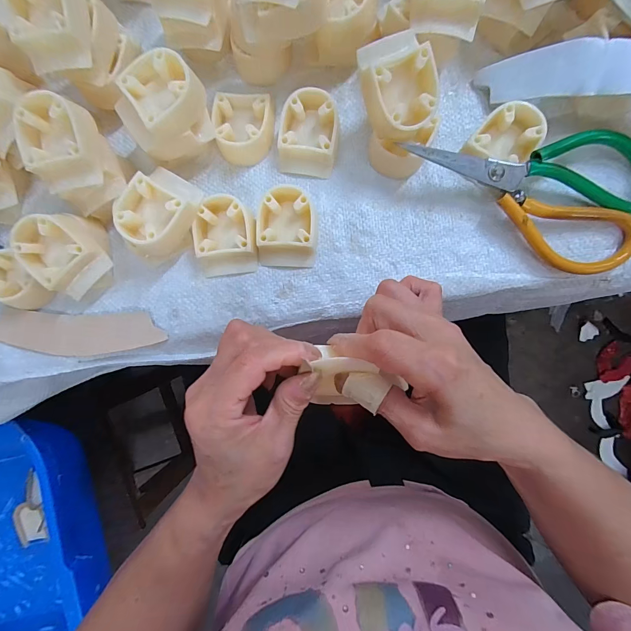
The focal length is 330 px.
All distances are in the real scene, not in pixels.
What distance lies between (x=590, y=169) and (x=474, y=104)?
0.10m

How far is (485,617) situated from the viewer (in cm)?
18.3

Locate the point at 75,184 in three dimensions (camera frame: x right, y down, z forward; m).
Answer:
(-0.179, -0.098, 0.247)

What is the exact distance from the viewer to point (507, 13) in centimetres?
25.2

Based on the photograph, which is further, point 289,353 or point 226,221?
point 226,221

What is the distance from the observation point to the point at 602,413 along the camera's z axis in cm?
92.2

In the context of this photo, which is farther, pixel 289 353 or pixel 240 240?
pixel 240 240

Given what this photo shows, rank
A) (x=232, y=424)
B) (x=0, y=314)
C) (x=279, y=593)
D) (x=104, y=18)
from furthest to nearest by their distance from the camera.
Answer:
(x=0, y=314) > (x=104, y=18) > (x=279, y=593) > (x=232, y=424)

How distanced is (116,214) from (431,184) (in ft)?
0.81

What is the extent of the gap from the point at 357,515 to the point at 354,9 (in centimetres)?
38.3

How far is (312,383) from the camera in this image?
18.7cm

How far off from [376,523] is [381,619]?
0.220 ft

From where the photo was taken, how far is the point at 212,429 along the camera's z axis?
0.557ft

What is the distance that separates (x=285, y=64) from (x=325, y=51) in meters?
0.04

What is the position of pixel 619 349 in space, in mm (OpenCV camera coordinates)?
(838, 95, 912)

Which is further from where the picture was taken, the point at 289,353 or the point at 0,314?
the point at 0,314

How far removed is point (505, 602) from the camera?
0.19 m

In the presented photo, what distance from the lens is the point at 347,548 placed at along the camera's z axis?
0.795 feet

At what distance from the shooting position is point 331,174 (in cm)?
27.7

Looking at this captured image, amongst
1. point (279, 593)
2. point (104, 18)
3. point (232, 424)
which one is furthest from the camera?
point (104, 18)

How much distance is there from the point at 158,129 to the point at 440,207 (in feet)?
0.72

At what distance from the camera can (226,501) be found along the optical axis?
19.4cm

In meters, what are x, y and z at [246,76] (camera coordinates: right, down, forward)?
(-0.060, -0.205, 0.283)
